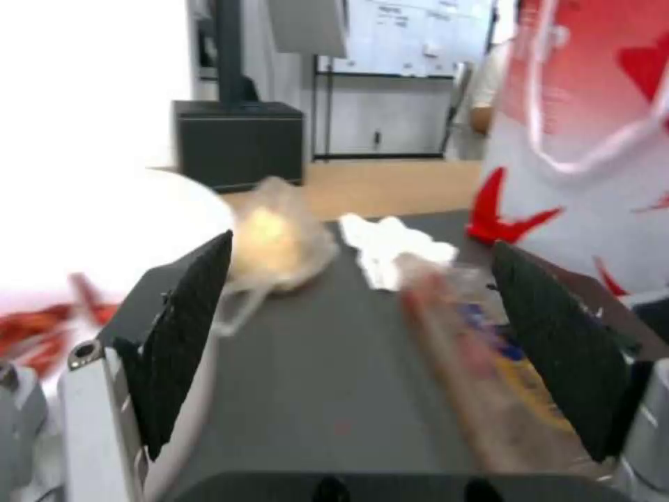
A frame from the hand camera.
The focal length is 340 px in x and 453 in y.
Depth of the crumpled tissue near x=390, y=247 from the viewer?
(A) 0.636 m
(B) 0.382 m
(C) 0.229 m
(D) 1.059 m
B
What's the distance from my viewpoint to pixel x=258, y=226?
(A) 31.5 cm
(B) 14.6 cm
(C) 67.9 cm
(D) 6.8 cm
A
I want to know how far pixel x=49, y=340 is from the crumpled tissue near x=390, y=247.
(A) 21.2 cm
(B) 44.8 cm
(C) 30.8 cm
C
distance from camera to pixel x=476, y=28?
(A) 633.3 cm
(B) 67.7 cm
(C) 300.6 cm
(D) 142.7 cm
C
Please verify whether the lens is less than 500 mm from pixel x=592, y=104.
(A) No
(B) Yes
B
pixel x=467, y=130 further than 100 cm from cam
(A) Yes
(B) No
A
